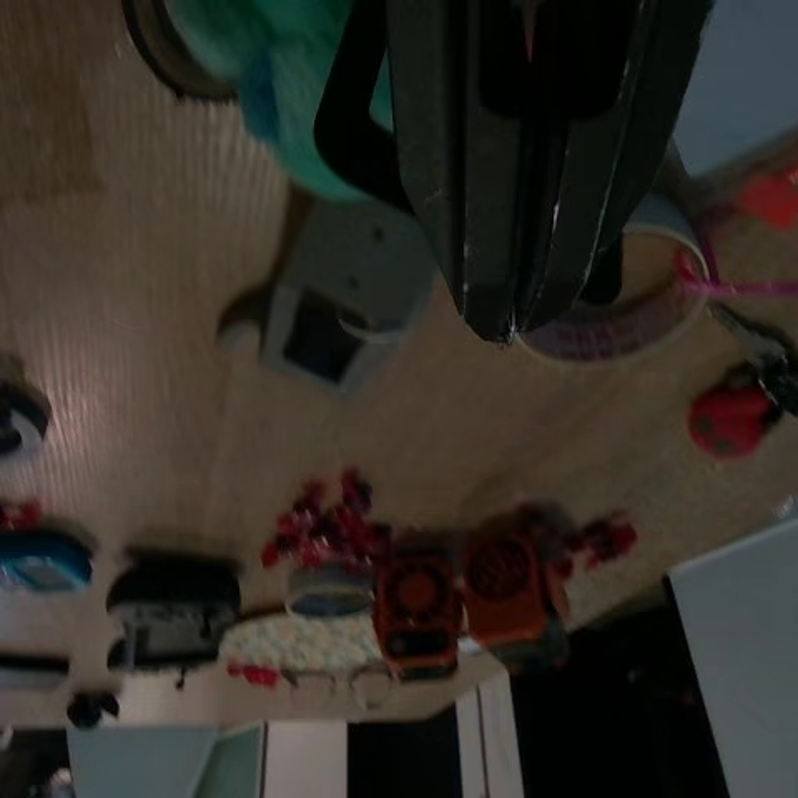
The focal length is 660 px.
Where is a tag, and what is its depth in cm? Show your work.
Position in the image: (772, 198)
Edges: (763, 219), (783, 177)
Apparent size = √((783 − 763)² + (219 − 177)²) = 47 px
Real size ≈ 1.9 cm
Depth = focal length × real size / apparent size = 660 × 1.9 / 47 = 26.7 cm
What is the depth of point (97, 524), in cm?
45.0
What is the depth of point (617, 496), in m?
0.506
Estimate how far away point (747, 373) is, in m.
0.376
